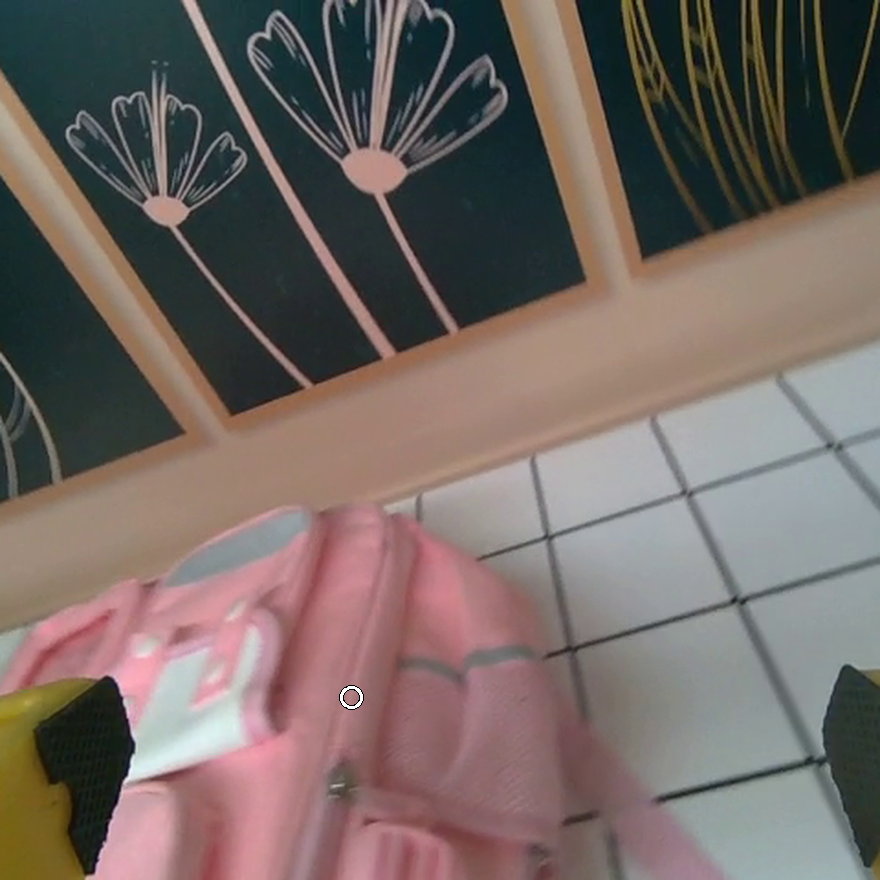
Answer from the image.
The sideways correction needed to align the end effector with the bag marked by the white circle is 4.7 cm to the left.
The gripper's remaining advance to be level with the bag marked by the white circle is 15.0 cm.
